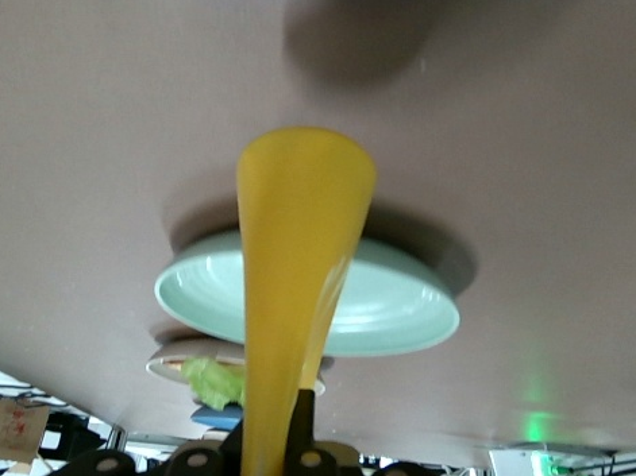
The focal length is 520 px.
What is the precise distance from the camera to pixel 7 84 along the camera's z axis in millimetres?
208

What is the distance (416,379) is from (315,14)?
516mm

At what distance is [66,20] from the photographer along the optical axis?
17.6cm

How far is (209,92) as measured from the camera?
0.660ft

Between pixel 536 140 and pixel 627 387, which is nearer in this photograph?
pixel 536 140

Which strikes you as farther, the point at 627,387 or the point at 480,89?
the point at 627,387

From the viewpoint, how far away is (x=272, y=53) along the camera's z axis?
0.591 ft

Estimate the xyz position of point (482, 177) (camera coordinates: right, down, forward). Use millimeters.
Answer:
(74, -27, 233)

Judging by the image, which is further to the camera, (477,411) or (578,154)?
(477,411)

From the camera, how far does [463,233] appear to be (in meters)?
0.282

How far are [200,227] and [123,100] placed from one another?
0.108 m

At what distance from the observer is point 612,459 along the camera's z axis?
3.449ft

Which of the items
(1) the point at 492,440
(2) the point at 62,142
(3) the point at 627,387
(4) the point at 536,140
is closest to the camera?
(4) the point at 536,140

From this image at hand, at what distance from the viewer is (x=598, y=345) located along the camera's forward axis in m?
0.431

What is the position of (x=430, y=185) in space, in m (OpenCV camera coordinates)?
(0.052, -0.025, 0.243)

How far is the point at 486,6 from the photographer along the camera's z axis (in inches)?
6.08

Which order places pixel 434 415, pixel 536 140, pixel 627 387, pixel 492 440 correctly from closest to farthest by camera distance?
1. pixel 536 140
2. pixel 627 387
3. pixel 434 415
4. pixel 492 440

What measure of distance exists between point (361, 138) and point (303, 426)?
12.3 cm

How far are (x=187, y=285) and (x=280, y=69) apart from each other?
211 millimetres

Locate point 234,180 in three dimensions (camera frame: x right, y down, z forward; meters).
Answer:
(-0.041, -0.029, 0.256)

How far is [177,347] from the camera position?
1.706 ft

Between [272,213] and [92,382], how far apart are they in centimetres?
85.8

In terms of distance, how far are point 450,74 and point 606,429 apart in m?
0.809
